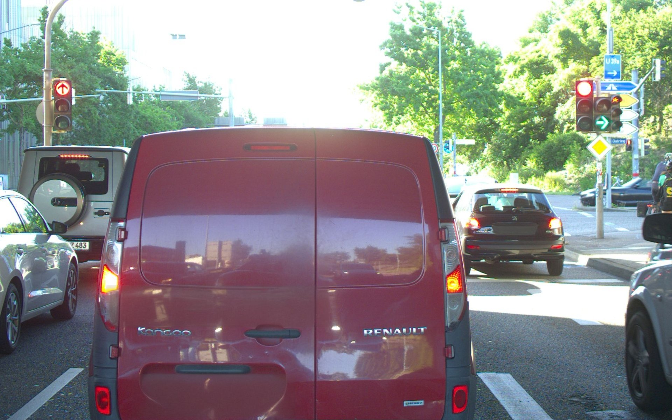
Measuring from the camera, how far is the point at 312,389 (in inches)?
199

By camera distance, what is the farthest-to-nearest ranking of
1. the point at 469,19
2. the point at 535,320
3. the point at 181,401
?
the point at 469,19, the point at 535,320, the point at 181,401

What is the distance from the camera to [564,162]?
7846 cm

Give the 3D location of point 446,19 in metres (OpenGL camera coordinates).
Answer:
(6.79, 11.14, -72.33)

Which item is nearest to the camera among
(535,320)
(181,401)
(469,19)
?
(181,401)

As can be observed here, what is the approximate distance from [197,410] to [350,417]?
25.3 inches

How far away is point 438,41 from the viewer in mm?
70998

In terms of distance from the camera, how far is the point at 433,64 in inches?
2867

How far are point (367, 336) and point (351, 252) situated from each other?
36cm

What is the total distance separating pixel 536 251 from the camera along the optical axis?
58.7ft

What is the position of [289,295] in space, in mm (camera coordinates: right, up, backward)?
(-188, -376, -5060)

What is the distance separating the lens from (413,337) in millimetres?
5107

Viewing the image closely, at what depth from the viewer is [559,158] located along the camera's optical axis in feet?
258

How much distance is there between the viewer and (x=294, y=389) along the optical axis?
5044mm

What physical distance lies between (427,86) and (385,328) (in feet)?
224

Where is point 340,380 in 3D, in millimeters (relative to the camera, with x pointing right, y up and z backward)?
(29, -731, -5034)

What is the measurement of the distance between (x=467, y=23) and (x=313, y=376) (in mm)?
68847

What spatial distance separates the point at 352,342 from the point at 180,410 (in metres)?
0.78

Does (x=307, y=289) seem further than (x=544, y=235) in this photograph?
No

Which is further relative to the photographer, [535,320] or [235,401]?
[535,320]

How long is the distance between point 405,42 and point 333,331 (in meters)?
71.2

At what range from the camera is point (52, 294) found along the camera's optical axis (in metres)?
11.5

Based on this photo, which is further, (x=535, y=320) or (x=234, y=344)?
(x=535, y=320)
